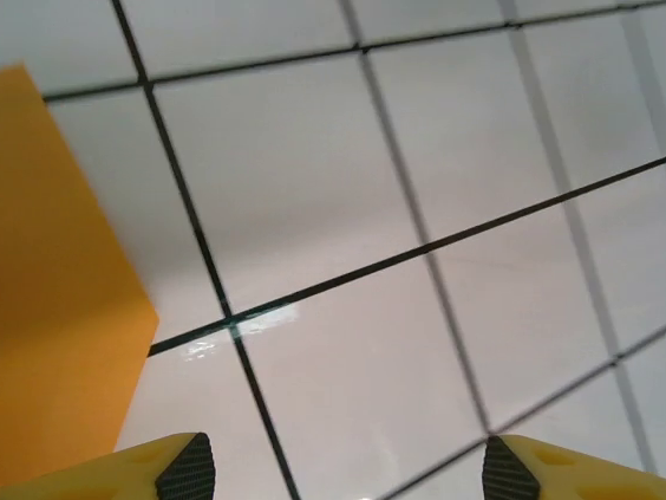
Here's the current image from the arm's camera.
<question>What is the separation between the fingertips and the paper seen at (37,293)?</question>
<answer>13.5 cm</answer>
